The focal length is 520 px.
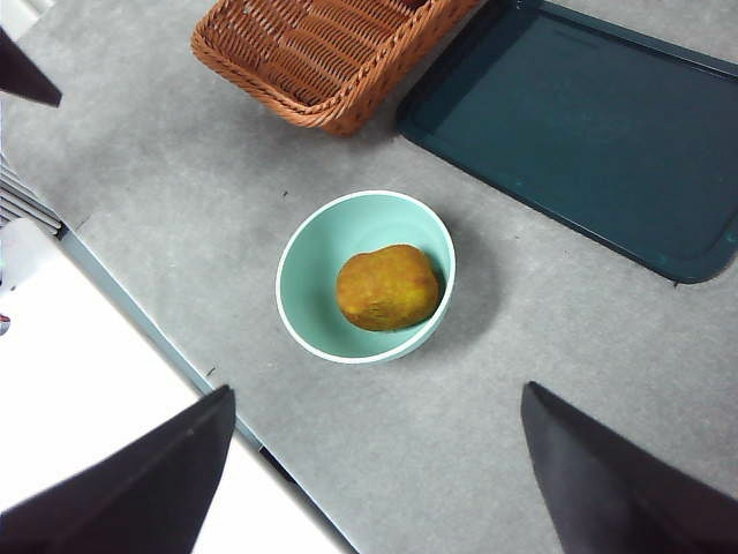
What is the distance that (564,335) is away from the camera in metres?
0.336

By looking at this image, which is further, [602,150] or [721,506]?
[602,150]

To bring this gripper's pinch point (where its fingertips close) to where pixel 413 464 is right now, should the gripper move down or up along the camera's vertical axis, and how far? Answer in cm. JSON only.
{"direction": "down", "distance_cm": 9.1}

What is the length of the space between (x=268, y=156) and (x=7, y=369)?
0.294 meters

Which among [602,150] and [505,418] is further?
[602,150]

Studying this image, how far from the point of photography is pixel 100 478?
81mm

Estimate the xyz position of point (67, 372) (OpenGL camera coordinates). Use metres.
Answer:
(-0.258, -0.081, -0.435)

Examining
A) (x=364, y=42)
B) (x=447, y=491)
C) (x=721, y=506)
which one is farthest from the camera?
(x=364, y=42)

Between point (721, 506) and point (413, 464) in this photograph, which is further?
point (413, 464)

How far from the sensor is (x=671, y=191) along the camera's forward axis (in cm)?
34.8

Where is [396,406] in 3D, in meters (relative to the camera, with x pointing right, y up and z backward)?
(0.012, -0.089, -0.351)

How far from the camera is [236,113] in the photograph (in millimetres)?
498

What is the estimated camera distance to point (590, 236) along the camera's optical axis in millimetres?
352

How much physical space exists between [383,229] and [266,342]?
0.408ft

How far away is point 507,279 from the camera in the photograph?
361 mm

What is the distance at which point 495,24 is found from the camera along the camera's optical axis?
445mm

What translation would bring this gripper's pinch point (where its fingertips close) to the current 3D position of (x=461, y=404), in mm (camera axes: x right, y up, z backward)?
(54, -54, -216)

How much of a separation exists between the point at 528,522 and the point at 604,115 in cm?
28.3

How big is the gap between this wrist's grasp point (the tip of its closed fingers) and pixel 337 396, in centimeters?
25.0

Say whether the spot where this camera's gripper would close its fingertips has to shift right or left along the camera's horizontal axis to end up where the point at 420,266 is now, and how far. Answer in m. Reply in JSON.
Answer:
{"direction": "right", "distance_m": 0.027}

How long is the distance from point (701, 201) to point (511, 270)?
12.7cm

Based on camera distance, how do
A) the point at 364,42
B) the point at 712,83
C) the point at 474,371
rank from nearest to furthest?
the point at 474,371 < the point at 712,83 < the point at 364,42

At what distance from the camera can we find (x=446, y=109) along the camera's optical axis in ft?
1.401

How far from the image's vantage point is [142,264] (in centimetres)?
45.9

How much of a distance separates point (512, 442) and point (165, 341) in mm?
282

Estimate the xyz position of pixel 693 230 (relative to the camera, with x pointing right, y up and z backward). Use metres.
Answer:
(0.202, 0.029, -0.334)

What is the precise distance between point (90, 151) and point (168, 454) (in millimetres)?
540
